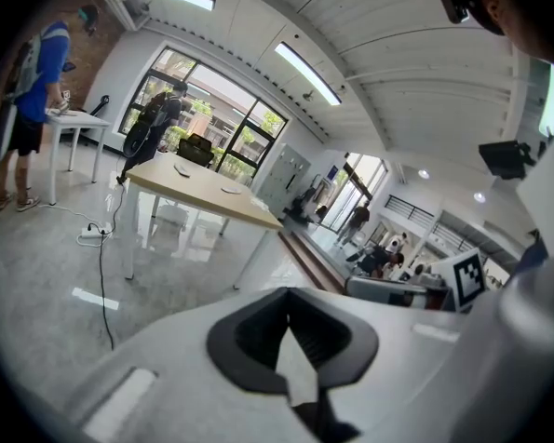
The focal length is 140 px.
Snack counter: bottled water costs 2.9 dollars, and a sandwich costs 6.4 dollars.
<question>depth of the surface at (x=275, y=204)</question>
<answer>3.43 metres</answer>
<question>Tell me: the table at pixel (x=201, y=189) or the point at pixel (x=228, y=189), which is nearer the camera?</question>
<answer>the table</answer>
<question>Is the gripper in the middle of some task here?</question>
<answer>No clear task; it looks empty</answer>
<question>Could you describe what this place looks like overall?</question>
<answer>It is a bright indoor room with white walls, a shiny grey floor and large dark-framed windows looking out on greenery. A light wooden-topped table stands in the middle, with several people around the room. A black gripper is in the foreground, and the view is tilted and distorted by a wide-angle lens.</answer>
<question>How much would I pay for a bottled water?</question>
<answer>A bottled water costs 2.9 dollars.</answer>
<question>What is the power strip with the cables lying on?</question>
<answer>The floor</answer>
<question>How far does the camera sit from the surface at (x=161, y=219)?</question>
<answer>1.36 metres</answer>
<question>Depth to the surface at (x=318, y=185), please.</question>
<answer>3.84 metres</answer>
